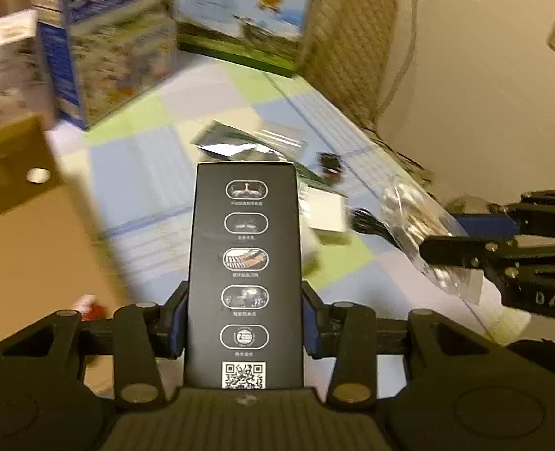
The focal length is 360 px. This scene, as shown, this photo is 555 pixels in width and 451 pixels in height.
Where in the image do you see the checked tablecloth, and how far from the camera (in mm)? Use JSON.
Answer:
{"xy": [139, 165], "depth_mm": 495}

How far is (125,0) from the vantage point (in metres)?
0.428

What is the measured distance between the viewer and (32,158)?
379 millimetres

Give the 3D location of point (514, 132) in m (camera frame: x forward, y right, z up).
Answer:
(0.784, 0.628, 0.228)

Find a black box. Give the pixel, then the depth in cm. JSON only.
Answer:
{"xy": [244, 272], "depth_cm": 12.7}

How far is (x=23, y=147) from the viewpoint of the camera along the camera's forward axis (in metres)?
0.358

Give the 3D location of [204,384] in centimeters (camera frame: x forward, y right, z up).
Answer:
(10.9, -2.3, -5.2)

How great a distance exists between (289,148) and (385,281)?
240 mm

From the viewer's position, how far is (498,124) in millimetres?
819

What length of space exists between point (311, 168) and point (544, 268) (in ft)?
1.426

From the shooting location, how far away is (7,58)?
1.213 ft

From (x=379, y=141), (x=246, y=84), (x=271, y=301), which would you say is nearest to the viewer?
(x=271, y=301)

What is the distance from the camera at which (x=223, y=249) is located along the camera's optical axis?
5.09 inches

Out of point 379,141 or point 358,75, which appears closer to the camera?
point 358,75

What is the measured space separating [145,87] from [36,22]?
24.0 centimetres

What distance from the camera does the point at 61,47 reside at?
1.307 feet

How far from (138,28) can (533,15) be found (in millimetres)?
867

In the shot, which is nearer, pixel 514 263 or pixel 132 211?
pixel 514 263

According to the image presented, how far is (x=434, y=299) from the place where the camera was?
0.431m
